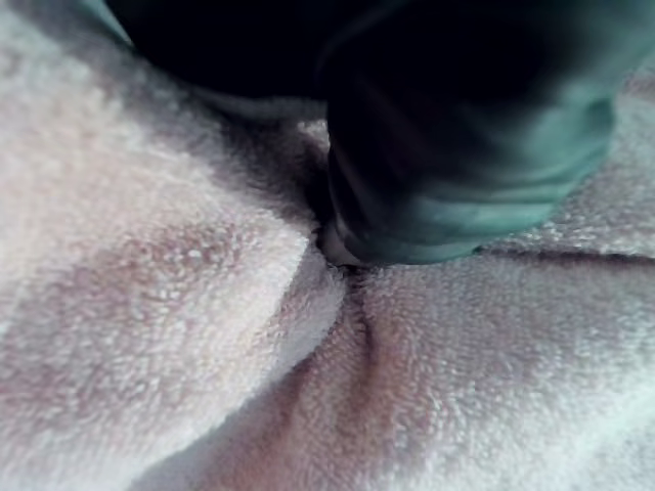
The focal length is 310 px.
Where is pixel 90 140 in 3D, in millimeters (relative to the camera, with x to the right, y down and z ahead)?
(-63, -30, 80)

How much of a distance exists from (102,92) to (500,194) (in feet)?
0.323

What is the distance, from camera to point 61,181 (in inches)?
3.09

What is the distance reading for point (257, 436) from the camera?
8.2 cm

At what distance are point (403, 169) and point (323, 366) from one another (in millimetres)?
55

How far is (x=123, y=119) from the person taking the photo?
8.1cm

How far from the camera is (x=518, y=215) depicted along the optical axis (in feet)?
0.223

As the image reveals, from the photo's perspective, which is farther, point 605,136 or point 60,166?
point 60,166

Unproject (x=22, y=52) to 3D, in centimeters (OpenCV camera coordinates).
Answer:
(-7.1, -4.6, 6.8)

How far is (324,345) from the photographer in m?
0.085

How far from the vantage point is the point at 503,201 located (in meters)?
0.064

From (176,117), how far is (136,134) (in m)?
0.011

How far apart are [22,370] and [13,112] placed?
0.197ft

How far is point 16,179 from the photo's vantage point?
7.3 centimetres

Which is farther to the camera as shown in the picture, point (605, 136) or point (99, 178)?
point (99, 178)

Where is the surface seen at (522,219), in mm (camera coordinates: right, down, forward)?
(42, -8, 69)

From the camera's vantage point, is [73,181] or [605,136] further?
[73,181]

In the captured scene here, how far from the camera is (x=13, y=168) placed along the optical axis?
0.073 metres

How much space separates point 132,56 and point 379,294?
92mm

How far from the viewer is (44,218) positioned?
0.255 feet
